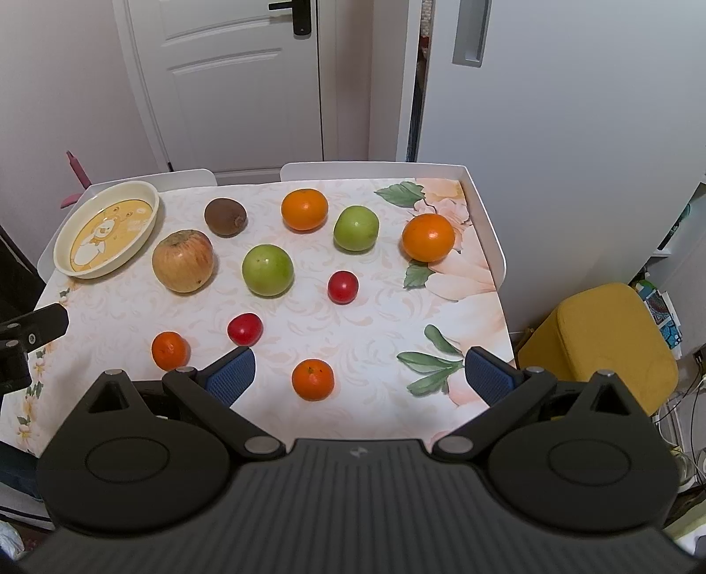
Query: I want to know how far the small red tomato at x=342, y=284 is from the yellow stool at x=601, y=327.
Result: 29.8 in
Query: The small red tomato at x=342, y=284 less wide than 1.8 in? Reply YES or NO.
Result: YES
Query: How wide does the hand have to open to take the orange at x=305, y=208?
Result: 2.3 in
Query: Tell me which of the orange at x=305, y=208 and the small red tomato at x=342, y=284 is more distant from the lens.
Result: the orange
